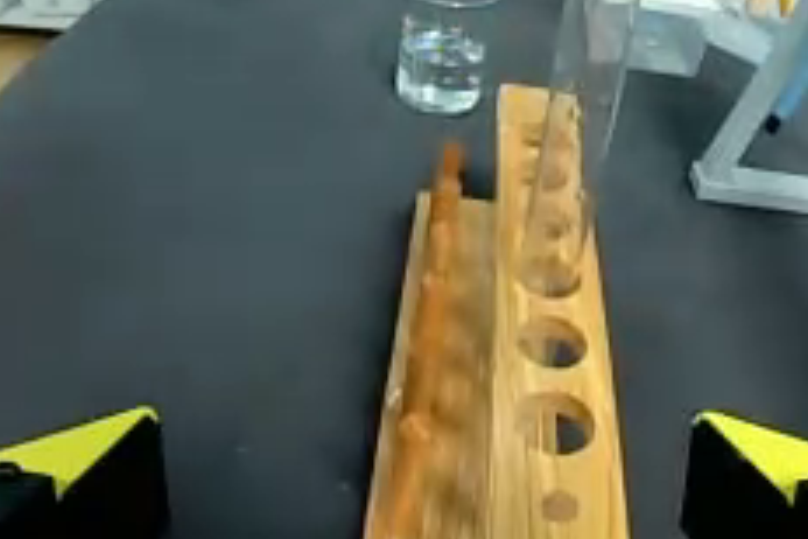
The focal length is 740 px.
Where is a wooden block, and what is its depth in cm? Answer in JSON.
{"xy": [550, 463], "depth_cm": 17.7}
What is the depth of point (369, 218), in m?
0.393
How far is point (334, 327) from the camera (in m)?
0.325
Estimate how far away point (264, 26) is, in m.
0.589
